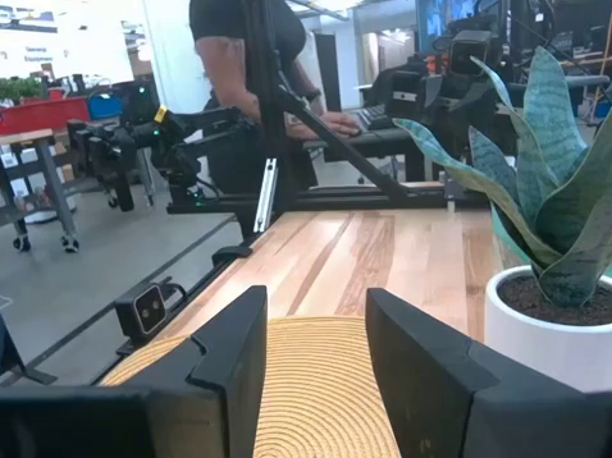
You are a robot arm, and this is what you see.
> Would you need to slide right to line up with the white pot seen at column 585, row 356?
yes
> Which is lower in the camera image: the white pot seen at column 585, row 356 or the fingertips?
the white pot seen at column 585, row 356
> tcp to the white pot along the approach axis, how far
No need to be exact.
5 inches
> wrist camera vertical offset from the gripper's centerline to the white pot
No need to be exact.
4 inches down
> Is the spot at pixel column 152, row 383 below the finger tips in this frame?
yes
